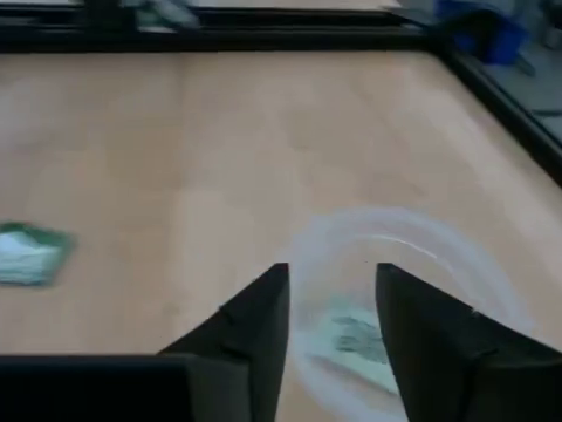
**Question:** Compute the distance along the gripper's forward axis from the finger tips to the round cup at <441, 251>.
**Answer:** 4.6 in.

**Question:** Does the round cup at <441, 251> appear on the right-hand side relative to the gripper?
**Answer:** Yes.

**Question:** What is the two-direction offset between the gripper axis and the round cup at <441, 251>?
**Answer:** Right 3.2 in / down 2.0 in.

